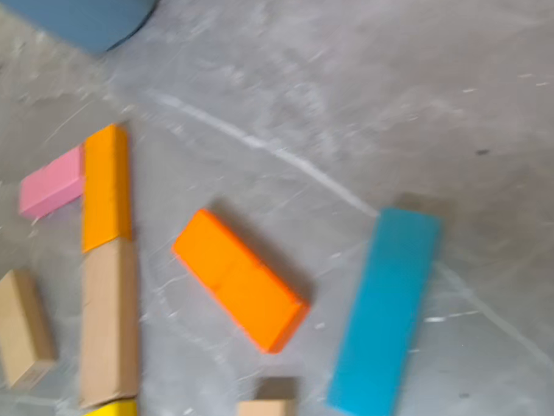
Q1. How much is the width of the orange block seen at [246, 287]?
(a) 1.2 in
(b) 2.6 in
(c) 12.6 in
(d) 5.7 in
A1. a

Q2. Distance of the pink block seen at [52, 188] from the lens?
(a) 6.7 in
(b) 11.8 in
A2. b

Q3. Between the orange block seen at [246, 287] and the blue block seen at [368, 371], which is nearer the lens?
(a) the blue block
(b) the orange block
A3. a

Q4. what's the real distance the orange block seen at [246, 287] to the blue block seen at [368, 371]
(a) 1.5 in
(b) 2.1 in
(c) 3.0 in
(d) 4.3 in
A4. c

